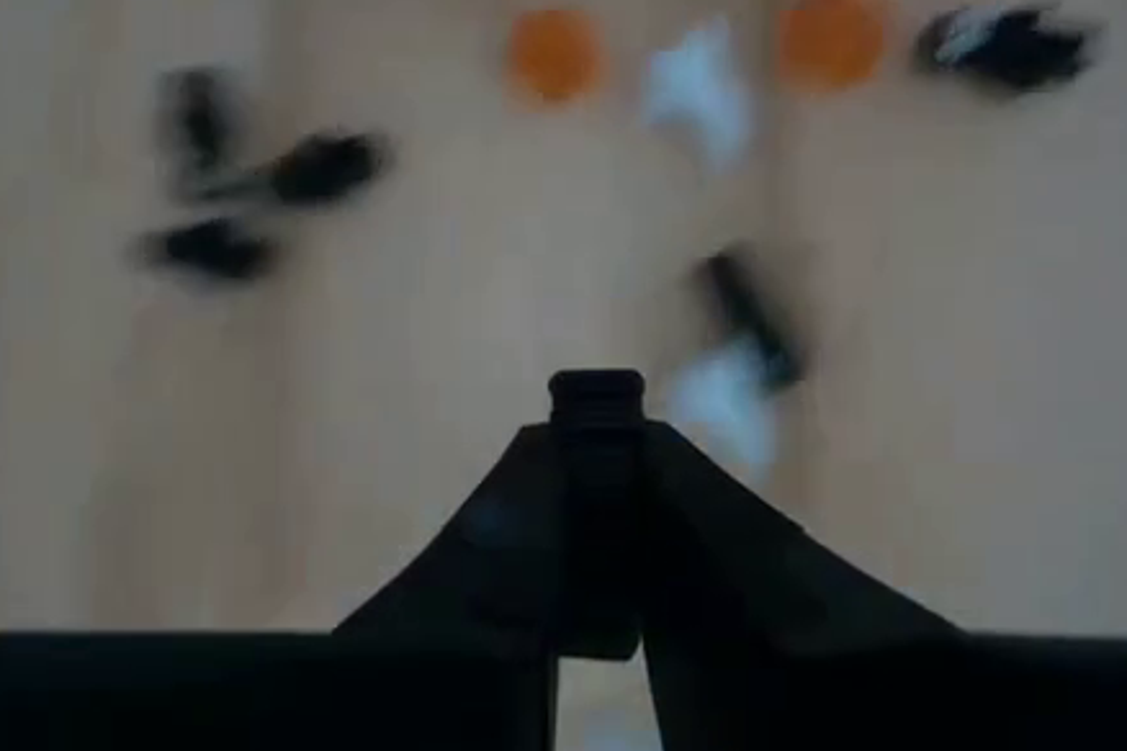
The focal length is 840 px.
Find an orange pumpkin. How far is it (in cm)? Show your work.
Position in the image: (557, 65)
Edge pixels: (510, 57), (600, 57)
Apparent size = 600 − 510 = 90 px
Actual size ≈ 2.3 cm
Depth = focal length × actual size ÷ apparent size = 840 × 2.3 ÷ 90 = 21.5 cm
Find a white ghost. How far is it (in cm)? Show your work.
Position in the image: (693, 88)
Edge pixels: (679, 45), (716, 168)
Apparent size = √((716 − 679)² + (168 − 45)²) = 128 px
Actual size ≈ 3.2 cm
Depth = focal length × actual size ÷ apparent size = 840 × 3.2 ÷ 128 = 21.0 cm
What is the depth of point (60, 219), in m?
0.234
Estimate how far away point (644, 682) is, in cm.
19.8
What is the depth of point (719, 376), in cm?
19.8
